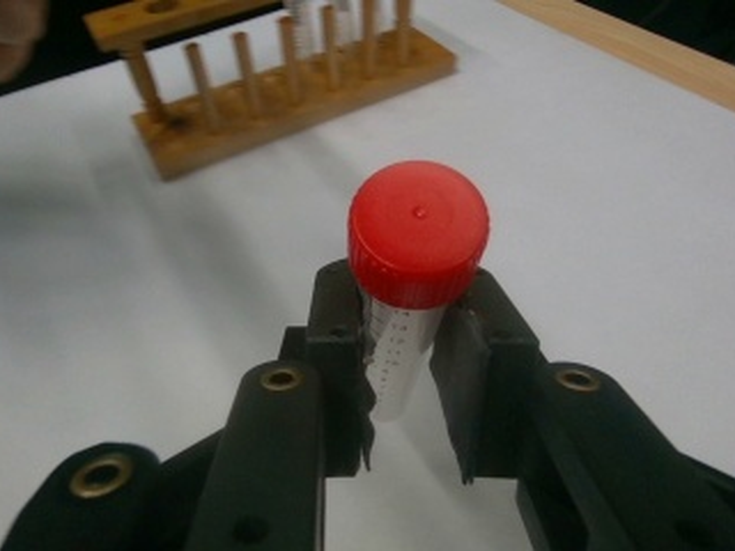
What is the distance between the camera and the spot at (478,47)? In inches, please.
16.6 in
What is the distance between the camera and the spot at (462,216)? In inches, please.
2.4 in
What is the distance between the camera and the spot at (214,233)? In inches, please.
11.6 in
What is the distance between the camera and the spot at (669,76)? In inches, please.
16.6 in
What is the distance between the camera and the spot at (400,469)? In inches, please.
8.1 in
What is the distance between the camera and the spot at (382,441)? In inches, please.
8.3 in
